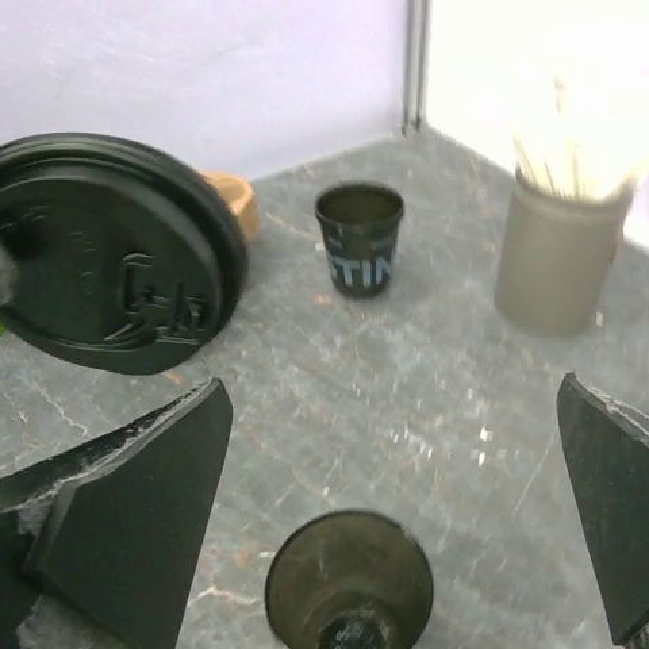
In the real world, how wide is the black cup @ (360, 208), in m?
About 0.071 m

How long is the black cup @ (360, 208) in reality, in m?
About 0.118 m

